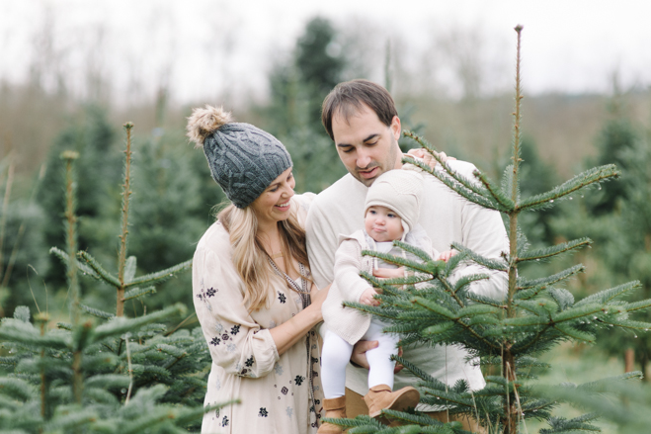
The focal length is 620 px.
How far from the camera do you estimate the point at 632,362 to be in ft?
25.4

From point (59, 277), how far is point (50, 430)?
1158 centimetres

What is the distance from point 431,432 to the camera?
2.07 metres

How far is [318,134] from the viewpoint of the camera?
10615 millimetres

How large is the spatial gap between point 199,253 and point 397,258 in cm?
108

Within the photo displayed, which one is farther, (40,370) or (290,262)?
(290,262)

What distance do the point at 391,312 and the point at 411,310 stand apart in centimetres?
15

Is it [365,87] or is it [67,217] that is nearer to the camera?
[67,217]

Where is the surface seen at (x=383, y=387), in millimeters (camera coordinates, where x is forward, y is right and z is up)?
(2454, 231, -674)

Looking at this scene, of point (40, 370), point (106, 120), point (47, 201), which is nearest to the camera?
point (40, 370)

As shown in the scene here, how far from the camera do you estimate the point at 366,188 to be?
9.79 ft

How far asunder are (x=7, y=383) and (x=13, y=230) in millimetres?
7819

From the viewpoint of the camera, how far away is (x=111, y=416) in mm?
1677

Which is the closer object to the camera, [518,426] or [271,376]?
[518,426]

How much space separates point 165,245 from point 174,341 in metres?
4.98

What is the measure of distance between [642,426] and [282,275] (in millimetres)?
2049

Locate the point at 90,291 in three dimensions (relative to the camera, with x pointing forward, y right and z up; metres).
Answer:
(8.59, -3.28, -1.03)

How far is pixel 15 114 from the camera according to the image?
2353cm

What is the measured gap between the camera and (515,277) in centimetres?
225

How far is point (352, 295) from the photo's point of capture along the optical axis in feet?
8.40

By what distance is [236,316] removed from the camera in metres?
2.73

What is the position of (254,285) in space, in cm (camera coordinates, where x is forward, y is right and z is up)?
(283, -32, -31)

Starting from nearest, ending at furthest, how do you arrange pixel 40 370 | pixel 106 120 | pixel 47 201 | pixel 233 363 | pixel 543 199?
pixel 40 370 → pixel 543 199 → pixel 233 363 → pixel 47 201 → pixel 106 120
